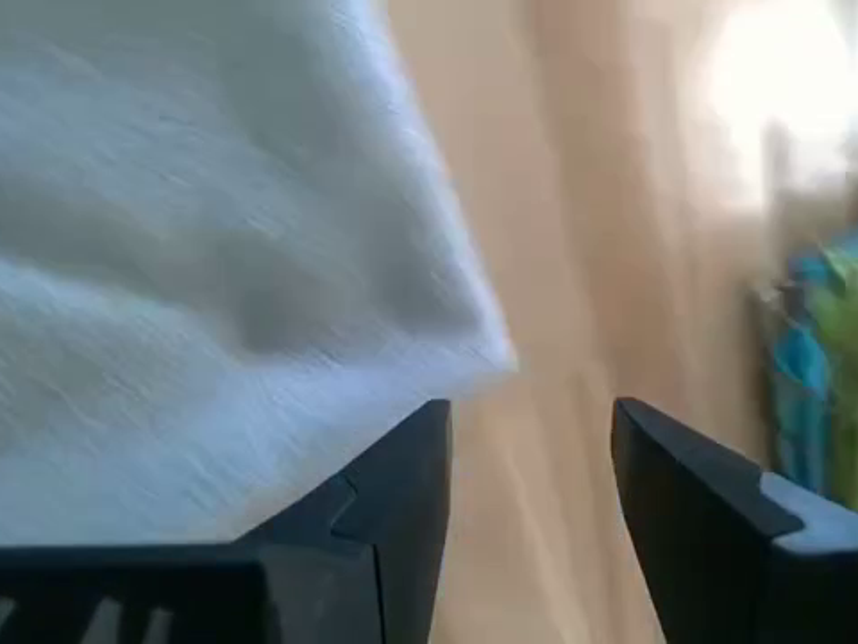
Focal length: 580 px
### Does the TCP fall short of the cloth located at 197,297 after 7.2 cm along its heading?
no

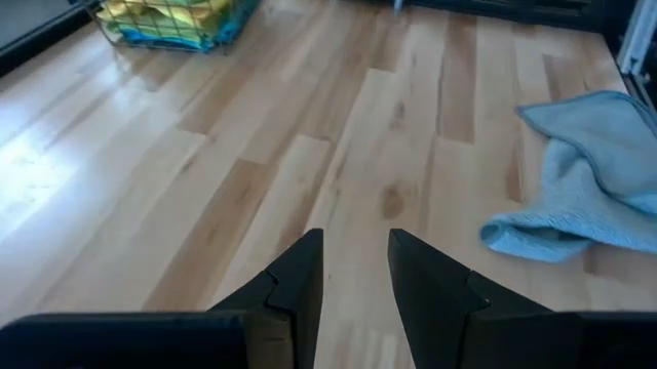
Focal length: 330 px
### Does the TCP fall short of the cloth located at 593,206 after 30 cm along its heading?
no

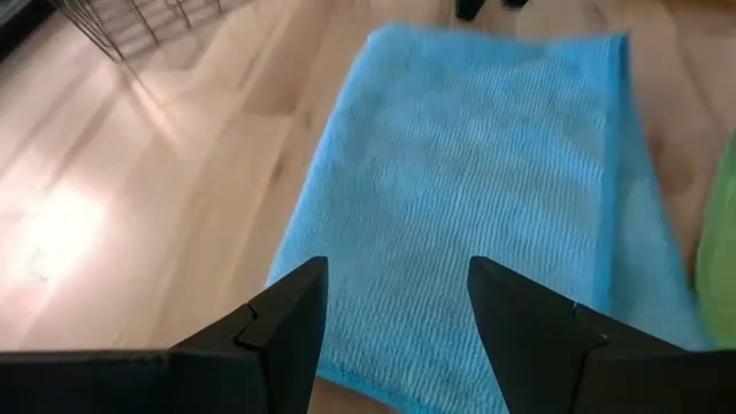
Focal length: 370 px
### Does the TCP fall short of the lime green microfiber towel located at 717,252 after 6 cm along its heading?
no

